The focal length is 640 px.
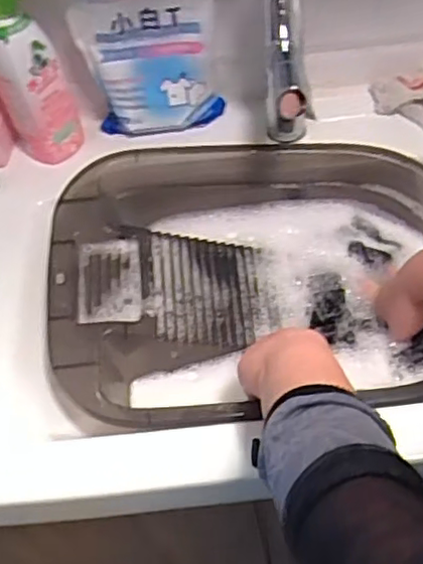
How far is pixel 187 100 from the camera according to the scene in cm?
80.2

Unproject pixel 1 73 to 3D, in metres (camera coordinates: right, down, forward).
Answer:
(-0.223, -0.220, 0.733)

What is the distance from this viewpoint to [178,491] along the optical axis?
1.760 ft

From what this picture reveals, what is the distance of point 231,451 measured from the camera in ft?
1.787

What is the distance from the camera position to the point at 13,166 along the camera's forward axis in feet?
2.725

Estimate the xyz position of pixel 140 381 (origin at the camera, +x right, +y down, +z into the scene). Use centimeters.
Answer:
(-7.5, 10.7, 68.3)

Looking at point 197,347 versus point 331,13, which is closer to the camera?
point 197,347

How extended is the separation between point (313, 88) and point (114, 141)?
261 millimetres

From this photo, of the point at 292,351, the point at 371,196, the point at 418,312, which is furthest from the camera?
the point at 371,196

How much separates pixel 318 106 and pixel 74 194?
1.090ft

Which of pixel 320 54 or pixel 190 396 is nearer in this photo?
pixel 190 396

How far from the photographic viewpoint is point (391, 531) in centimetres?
27.7

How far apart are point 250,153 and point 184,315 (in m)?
0.219

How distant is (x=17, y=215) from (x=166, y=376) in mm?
280

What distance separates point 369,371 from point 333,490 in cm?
35.2

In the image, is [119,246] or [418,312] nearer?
[418,312]

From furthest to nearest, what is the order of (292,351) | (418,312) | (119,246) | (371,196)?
(371,196)
(119,246)
(418,312)
(292,351)

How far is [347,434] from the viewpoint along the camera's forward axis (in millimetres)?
353

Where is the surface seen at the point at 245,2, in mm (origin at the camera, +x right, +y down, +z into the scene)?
(39, -302, 738)

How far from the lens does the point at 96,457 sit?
22.08 inches

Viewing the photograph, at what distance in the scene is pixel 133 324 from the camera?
0.640 metres

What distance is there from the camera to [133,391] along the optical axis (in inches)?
26.92

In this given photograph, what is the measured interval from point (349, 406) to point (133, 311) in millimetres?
315
